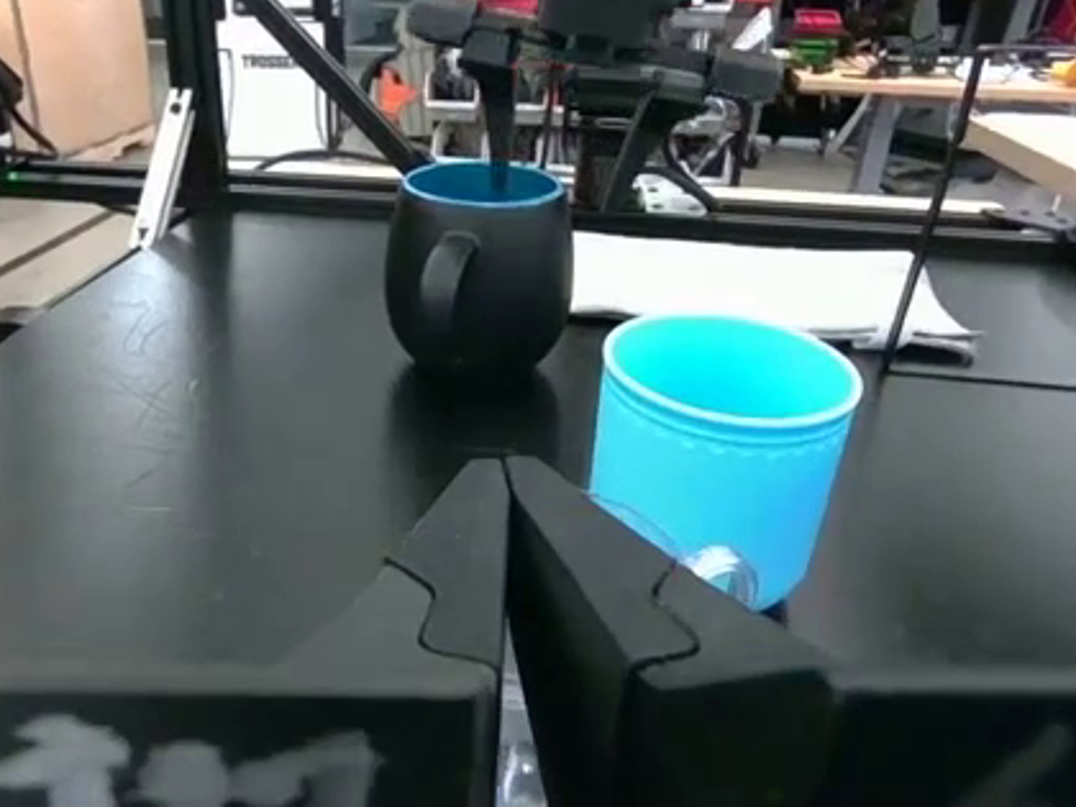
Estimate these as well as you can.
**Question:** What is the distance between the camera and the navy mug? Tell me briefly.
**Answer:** 41.1 cm or so.

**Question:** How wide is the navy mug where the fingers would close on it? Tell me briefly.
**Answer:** Maybe 9.9 cm.

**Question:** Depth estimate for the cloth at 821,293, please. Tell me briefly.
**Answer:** The camera is 56.6 cm from the cloth at 821,293.

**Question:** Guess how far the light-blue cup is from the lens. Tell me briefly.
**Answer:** 31.1 cm or so.

